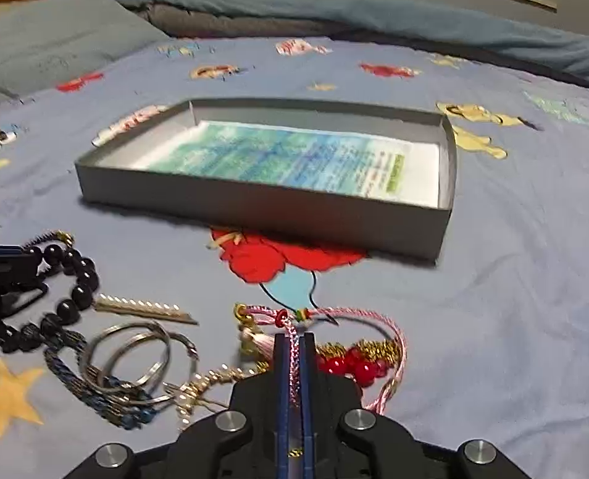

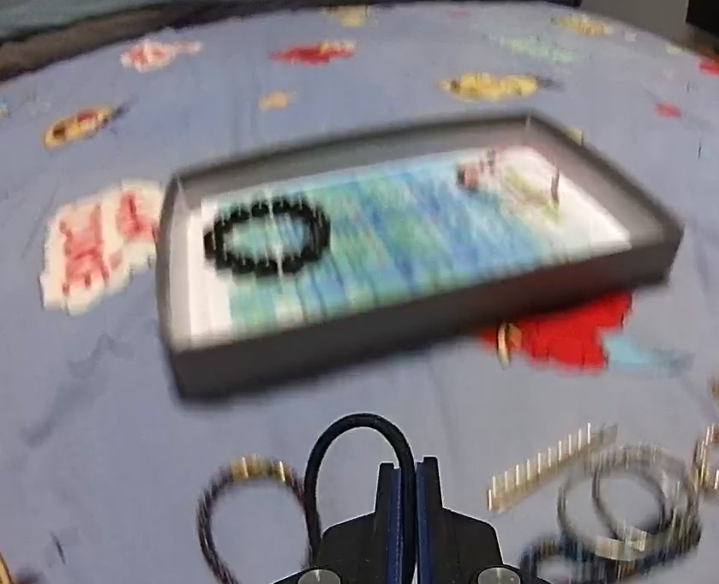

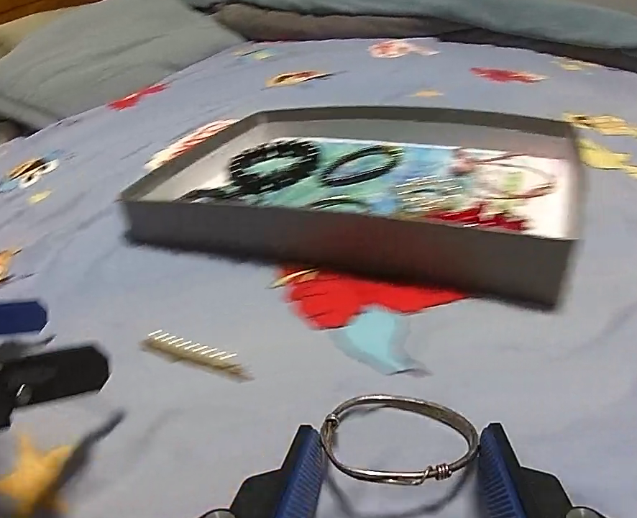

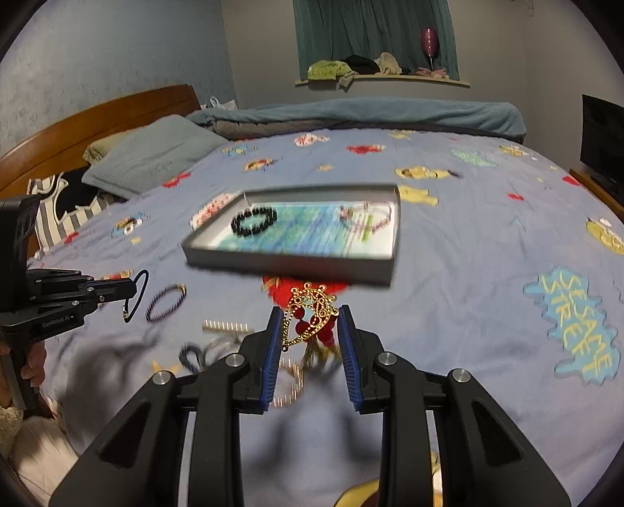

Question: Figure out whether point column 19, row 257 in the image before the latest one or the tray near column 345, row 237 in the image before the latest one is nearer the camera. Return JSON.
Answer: {"estimate": "tray near column 345, row 237 in the image before the latest one"}

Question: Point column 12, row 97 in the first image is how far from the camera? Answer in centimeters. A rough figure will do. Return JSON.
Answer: {"estimate_cm": 62}

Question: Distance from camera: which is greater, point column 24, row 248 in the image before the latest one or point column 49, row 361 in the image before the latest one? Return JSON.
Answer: {"estimate": "point column 24, row 248 in the image before the latest one"}

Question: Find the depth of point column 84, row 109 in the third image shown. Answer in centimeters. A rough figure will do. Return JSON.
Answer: {"estimate_cm": 72}

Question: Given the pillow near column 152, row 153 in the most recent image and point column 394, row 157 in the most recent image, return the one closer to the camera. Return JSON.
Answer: {"estimate": "point column 394, row 157 in the most recent image"}

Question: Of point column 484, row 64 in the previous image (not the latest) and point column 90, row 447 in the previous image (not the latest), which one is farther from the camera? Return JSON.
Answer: {"estimate": "point column 484, row 64 in the previous image (not the latest)"}

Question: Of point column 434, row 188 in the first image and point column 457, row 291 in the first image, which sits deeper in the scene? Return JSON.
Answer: {"estimate": "point column 434, row 188 in the first image"}

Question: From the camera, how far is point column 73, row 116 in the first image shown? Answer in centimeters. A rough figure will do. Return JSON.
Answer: {"estimate_cm": 50}

